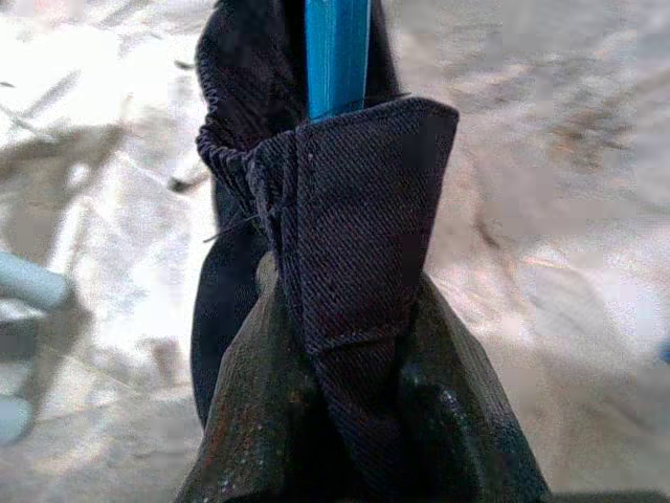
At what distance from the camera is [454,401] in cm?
5.5

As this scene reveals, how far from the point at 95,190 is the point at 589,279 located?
1.126 meters

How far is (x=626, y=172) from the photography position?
33.49 inches

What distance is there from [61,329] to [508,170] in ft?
3.246

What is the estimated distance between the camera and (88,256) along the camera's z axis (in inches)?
37.86

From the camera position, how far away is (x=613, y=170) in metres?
0.857

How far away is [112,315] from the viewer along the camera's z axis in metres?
0.872

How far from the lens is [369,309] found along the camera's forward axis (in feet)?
0.199

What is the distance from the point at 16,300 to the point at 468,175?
965 millimetres

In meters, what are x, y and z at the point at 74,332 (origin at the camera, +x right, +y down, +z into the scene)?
(-0.534, 0.177, 0.869)

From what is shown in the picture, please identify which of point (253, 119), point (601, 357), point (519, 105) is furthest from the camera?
point (519, 105)

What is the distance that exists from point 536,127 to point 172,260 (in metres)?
0.849

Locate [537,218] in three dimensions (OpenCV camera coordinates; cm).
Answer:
(39.7, -5.5, 83.3)

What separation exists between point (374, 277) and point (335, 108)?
0.037 metres

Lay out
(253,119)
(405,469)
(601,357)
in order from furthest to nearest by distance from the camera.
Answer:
(601,357), (253,119), (405,469)

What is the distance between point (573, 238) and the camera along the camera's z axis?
803 millimetres

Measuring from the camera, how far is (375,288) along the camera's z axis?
0.199 ft

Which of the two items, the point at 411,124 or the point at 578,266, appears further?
the point at 578,266

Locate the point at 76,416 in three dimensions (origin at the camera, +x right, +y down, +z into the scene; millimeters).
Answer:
(-480, 316, 788)

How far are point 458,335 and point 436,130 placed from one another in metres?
0.031

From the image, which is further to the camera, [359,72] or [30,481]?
[30,481]

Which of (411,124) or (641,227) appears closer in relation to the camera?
(411,124)

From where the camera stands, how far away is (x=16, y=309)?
923 millimetres
